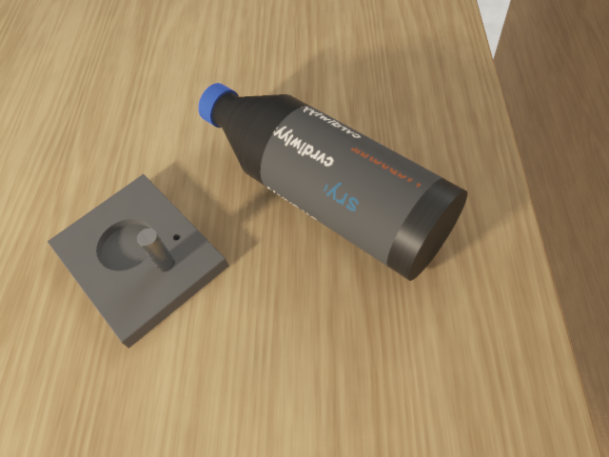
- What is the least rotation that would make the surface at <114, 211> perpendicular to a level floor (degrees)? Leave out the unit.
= 90
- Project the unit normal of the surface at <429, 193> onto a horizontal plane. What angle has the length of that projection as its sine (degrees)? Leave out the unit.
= 5
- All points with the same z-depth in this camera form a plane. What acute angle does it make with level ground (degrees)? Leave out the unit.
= 31
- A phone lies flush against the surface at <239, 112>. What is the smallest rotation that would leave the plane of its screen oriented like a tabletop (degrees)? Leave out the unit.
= 34
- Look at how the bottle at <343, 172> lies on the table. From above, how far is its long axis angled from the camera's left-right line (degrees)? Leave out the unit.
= 40
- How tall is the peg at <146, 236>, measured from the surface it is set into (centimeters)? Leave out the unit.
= 3.5
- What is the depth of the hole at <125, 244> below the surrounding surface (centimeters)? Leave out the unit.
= 0.7
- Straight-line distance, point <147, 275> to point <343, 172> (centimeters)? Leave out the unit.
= 14.5
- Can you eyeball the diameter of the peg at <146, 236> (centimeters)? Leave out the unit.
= 1.2
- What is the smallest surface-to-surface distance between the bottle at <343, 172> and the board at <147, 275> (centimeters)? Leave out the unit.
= 5.1
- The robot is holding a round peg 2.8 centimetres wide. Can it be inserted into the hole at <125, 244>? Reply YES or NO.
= YES
